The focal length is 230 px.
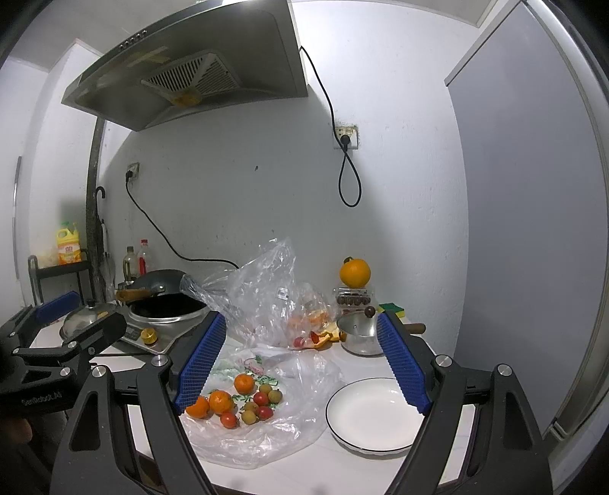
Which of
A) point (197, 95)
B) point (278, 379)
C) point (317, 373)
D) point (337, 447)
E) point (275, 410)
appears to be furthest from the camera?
point (197, 95)

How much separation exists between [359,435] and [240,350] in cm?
31.0

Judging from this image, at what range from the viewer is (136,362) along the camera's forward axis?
0.426 m

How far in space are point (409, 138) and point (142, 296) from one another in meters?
1.005

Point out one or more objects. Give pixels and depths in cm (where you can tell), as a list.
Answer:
- empty white plate (371,413): 30.5 cm
- small lidded pot (358,335)
- big orange (355,272): 68.5 cm

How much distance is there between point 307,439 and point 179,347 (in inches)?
11.83

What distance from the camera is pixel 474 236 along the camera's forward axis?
20.84 inches

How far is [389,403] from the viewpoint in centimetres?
32.3

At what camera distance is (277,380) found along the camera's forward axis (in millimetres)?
420

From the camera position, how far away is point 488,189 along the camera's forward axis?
0.445 metres

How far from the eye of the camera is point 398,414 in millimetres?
291

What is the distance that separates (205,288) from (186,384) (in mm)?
662

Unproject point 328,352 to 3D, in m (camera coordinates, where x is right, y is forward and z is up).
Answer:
(0.069, 0.544, -0.255)

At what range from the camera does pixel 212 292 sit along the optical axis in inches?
26.20

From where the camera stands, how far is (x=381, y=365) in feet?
1.522

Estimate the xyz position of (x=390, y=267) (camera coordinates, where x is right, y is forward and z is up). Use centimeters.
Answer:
(32.2, 79.9, -6.6)

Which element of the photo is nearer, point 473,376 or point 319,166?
point 473,376

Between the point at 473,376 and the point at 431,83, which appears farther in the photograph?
the point at 431,83
